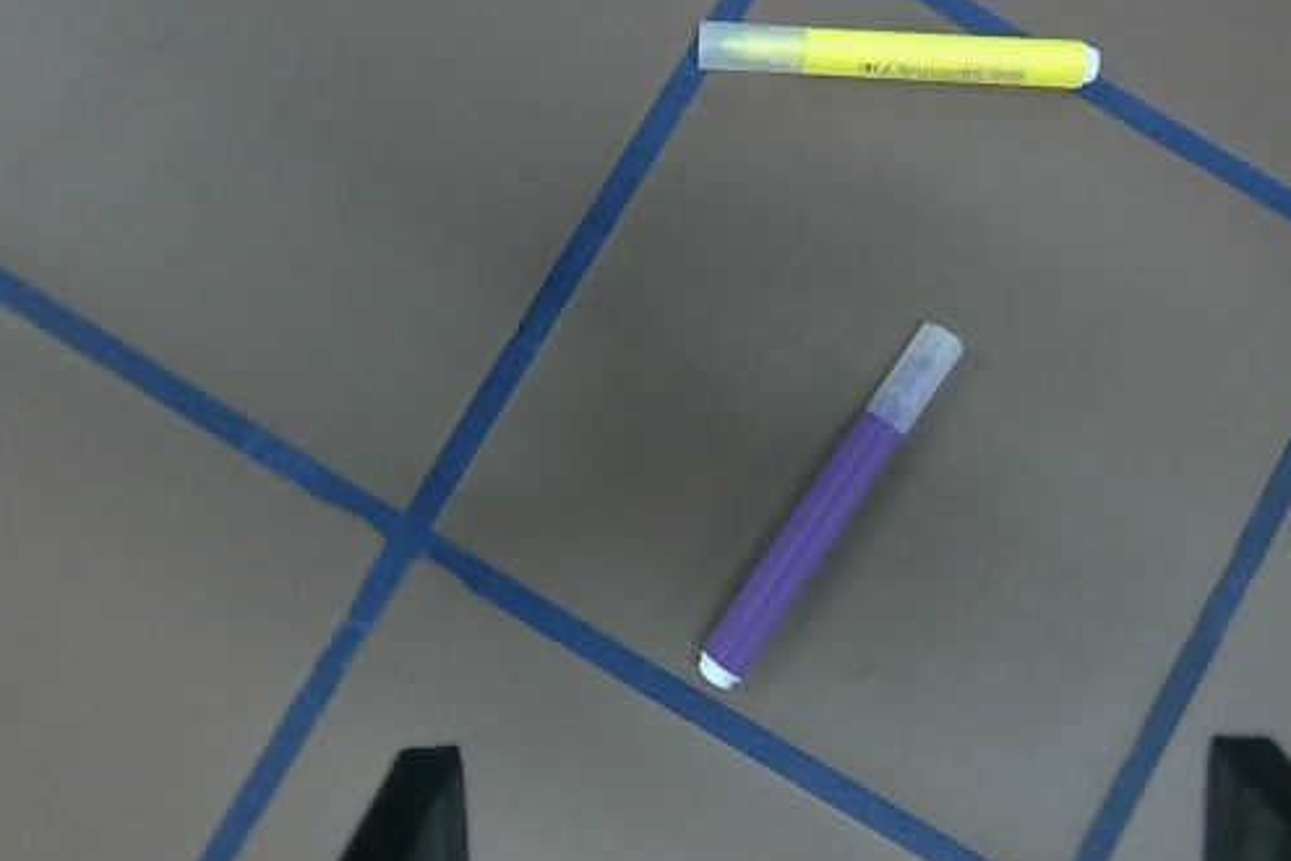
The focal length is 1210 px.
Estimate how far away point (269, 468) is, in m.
0.391
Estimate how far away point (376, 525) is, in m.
0.391
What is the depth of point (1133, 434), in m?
0.402
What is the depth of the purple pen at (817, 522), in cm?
39.0
